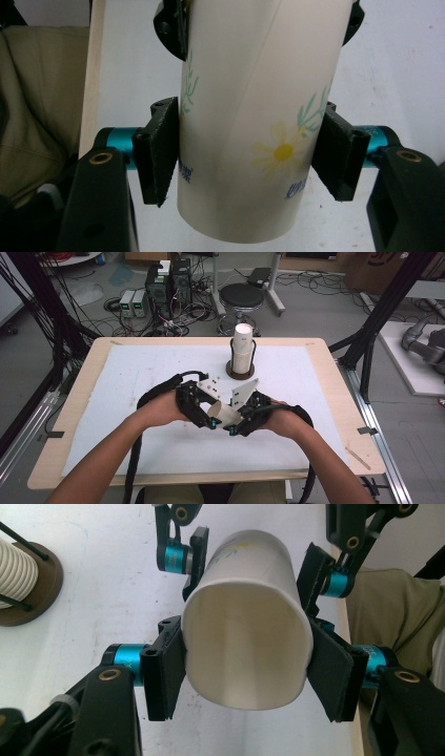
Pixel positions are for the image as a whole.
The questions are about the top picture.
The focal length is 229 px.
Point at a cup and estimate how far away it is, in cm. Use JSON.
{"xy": [242, 79], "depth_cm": 6.0}
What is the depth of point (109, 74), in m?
0.213
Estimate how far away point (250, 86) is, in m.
0.060
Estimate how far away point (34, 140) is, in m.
0.273
